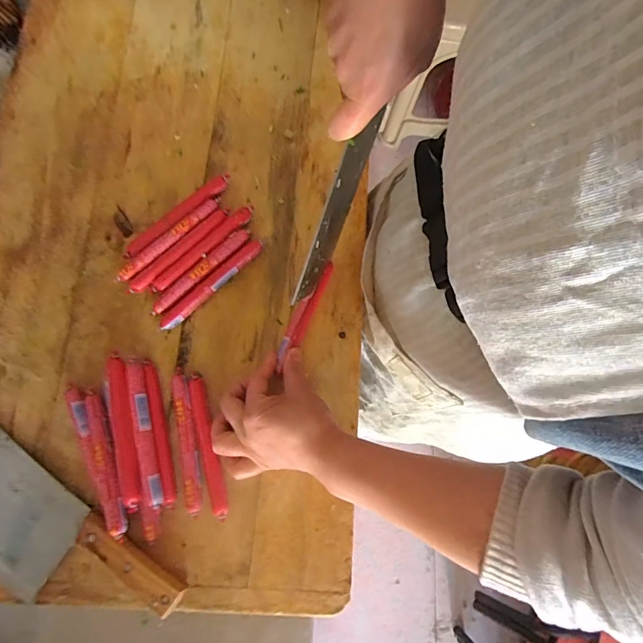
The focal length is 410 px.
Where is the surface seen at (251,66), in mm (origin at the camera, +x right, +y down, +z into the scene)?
(-90, -332, 533)

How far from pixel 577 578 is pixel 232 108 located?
56.9cm

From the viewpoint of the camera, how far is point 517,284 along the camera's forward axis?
0.555 ft

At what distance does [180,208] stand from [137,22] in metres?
0.29

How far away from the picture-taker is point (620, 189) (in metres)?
0.13

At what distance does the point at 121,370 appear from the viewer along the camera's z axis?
1.376 feet

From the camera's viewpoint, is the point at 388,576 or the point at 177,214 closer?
the point at 177,214

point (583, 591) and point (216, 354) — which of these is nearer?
point (583, 591)

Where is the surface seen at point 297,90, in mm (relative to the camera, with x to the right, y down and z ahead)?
(-31, -295, 523)

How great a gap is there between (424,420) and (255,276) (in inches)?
9.91

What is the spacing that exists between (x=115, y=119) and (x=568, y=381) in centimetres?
57.1

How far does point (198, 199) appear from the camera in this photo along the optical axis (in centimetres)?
47.1

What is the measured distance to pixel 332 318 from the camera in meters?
0.45

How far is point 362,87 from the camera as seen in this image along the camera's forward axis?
0.29 meters

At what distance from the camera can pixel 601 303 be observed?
14.3 centimetres

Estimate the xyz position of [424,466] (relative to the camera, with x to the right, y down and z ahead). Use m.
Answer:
(0.079, 0.111, 0.317)

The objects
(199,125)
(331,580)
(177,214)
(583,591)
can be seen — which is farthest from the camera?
(199,125)

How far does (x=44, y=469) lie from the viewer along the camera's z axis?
41.6cm

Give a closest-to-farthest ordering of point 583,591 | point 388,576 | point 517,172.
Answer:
1. point 517,172
2. point 583,591
3. point 388,576

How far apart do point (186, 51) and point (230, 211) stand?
0.813ft

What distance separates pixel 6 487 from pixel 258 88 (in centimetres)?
52.2

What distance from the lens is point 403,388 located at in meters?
0.44

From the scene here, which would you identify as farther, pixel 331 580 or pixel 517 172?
pixel 331 580
